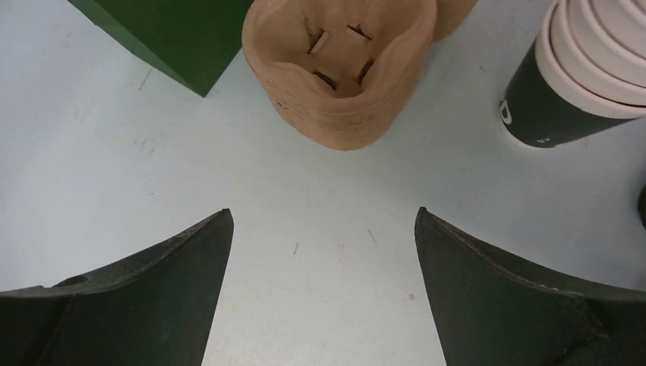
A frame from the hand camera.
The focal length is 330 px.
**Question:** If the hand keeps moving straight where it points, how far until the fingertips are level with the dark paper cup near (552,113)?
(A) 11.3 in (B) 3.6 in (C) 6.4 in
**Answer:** B

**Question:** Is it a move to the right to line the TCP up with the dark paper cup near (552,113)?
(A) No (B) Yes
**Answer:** B

